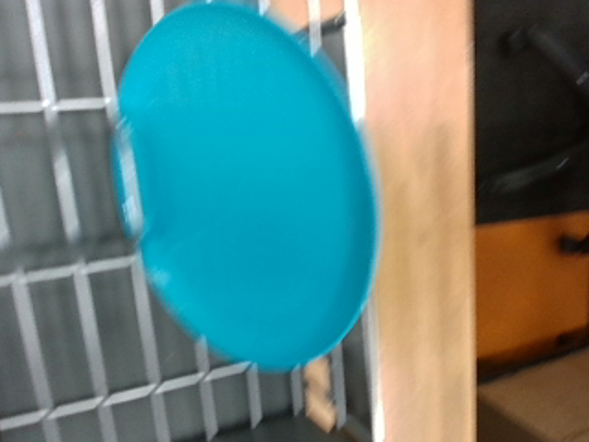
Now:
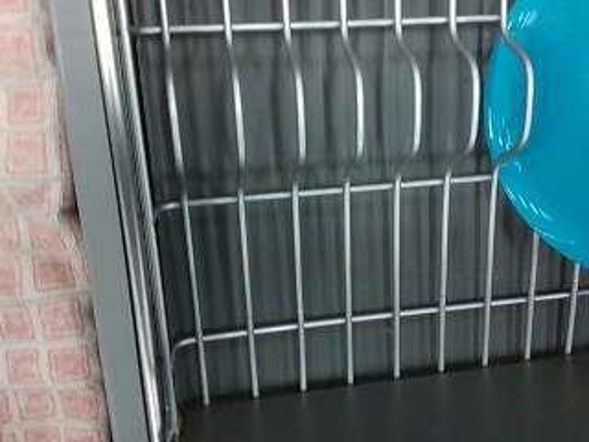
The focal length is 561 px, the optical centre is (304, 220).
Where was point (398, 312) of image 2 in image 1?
[49, 412]
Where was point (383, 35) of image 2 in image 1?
out of view
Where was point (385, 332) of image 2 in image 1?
[45, 436]
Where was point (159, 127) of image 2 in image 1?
out of view
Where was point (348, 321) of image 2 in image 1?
out of view
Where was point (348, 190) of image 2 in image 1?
out of view
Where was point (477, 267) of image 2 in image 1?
[144, 351]
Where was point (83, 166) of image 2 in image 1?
out of view
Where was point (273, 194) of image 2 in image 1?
out of view
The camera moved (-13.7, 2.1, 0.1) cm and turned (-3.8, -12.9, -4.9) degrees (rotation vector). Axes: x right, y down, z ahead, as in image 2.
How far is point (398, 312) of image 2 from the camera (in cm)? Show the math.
Same point in image 1: (49, 412)
Lens distortion: small
Corrected for the turn = (49, 412) rotated by (3.8, 12.9, 4.9) degrees = (180, 344)
Disparity in x = 180 − 398 = -218 px
Pixels from centre = 180 − 304 = -124 px
Depth = (focal length × move right − pixels from centre × move ahead) ÷ disparity = (561 × (-13.7) − (-124) × 0.1) ÷ (-218) = (-7685.7 − (-12.4)) ÷ (-218) = -7673.3 ÷ (-218) = 35.2 cm
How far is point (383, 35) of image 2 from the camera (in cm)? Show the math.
Same point in image 1: out of view, so can't triangulate
Depth by eye ≈ 32.6 cm
